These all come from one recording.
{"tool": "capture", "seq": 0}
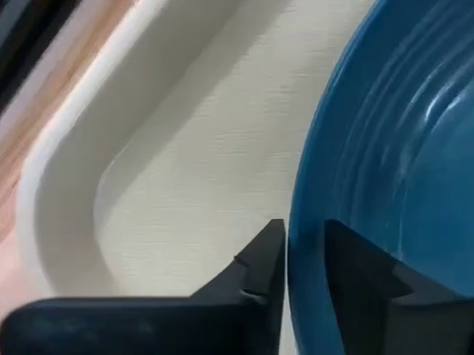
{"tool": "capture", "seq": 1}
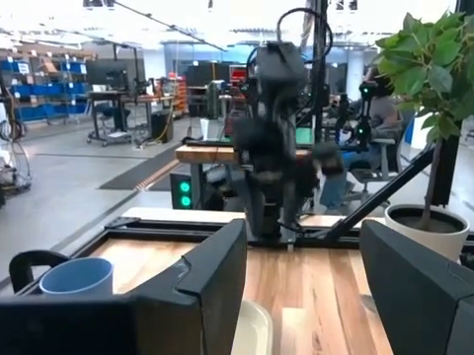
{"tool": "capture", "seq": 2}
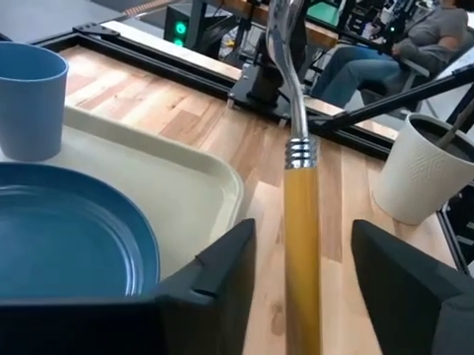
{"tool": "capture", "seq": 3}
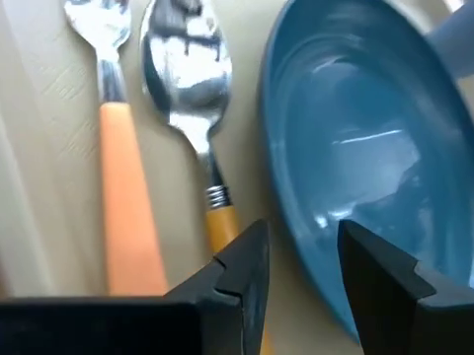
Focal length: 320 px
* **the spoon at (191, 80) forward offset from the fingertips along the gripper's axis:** 6 cm
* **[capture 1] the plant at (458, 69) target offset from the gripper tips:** right: 22 cm; up: 5 cm; forward: 35 cm
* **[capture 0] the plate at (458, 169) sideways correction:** right: 6 cm
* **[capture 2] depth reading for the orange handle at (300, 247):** 10 cm
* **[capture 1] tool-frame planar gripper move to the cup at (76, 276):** left: 29 cm; down: 21 cm
